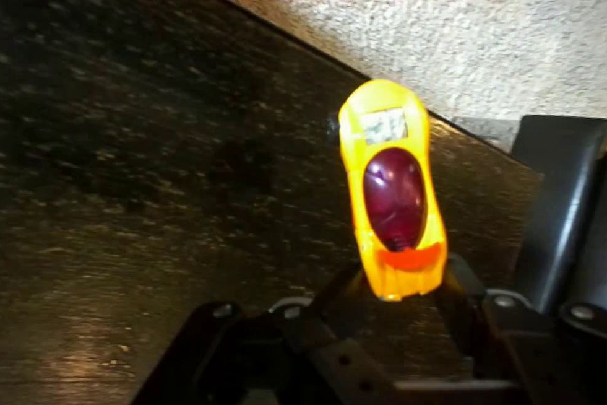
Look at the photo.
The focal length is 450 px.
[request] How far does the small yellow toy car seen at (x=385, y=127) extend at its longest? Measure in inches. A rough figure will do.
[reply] 3 inches
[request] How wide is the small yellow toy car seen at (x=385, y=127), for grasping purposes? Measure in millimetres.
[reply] 26 millimetres
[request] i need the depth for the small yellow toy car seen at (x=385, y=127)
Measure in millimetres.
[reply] 143 millimetres
